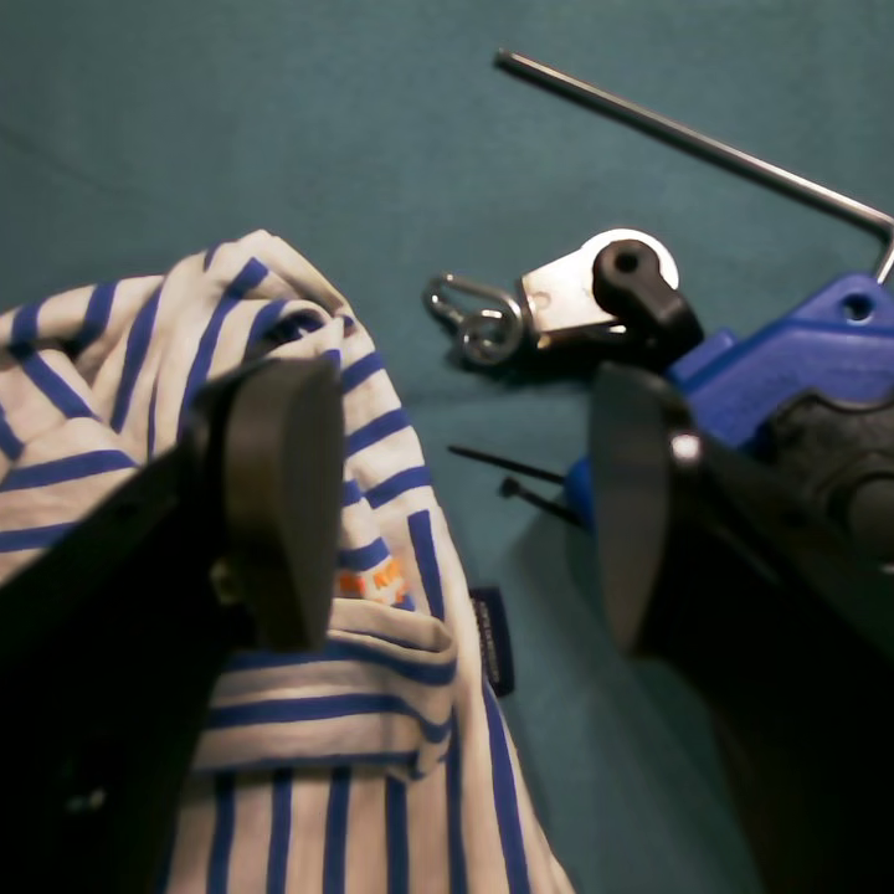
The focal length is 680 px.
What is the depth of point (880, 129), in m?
0.21
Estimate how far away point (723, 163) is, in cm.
21.1
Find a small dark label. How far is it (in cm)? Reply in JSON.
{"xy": [484, 597], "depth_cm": 20.2}
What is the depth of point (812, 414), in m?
0.15
